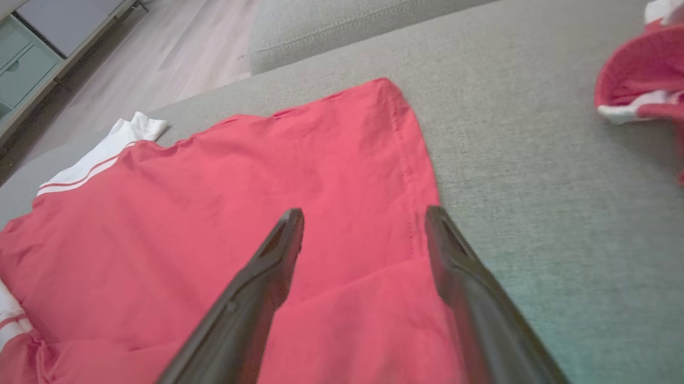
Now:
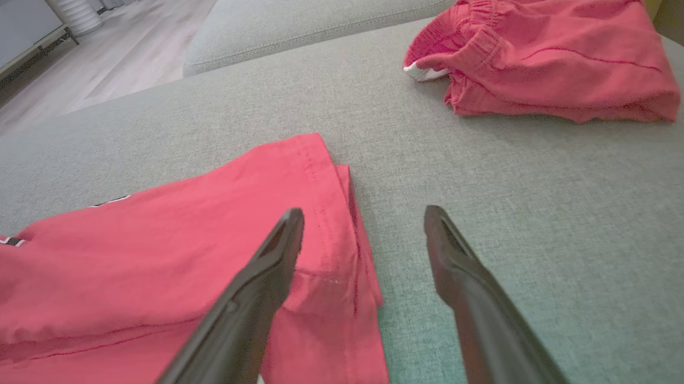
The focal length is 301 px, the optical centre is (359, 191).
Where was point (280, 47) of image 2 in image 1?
[359, 25]
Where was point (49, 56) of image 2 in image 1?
[124, 25]
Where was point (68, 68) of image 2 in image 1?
[141, 38]
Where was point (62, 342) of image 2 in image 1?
out of view
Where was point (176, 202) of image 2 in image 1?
hidden
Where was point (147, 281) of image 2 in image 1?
out of view
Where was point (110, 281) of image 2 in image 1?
out of view
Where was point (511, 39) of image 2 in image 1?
out of view
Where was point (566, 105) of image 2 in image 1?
out of view
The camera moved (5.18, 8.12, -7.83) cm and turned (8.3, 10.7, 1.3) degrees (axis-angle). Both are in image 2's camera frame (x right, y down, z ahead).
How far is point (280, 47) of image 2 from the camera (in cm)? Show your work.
Same point in image 1: (359, 25)
Lens distortion: small
Without the rotation = (359, 25) rotated by (-8.3, -10.7, -1.3) degrees = (301, 76)
Shift in y = 76 - 47 = 29 px
Pixels from centre = 76 - 191 = -115 px
Depth = (focal length · move down - pixels from centre · move ahead) / shift = (301 · 8.12 - (-115) · (-7.83)) / 29 = (2444.12 - 900.45) / 29 = 1543.67 / 29 = 53.2 cm
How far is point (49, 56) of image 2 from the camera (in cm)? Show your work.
Same point in image 1: (124, 25)
Lens distortion: too large to triangulate
Depth by eye ≈ 232.0 cm
